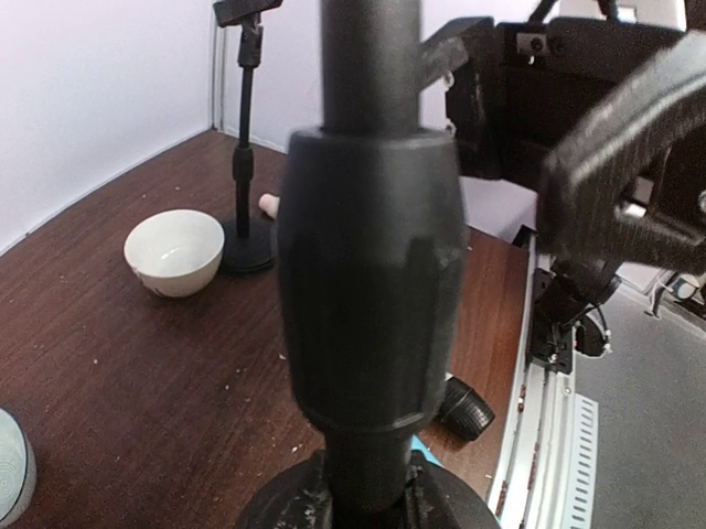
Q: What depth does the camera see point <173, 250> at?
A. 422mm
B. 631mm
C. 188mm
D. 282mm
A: A.
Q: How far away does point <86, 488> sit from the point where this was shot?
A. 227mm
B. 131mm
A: A.
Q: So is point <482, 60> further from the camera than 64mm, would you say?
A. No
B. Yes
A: B.
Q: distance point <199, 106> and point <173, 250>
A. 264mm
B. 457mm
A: B.
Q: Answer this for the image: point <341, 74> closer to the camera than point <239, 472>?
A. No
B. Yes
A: B.
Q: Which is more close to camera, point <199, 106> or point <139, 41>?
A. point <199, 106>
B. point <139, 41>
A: B.
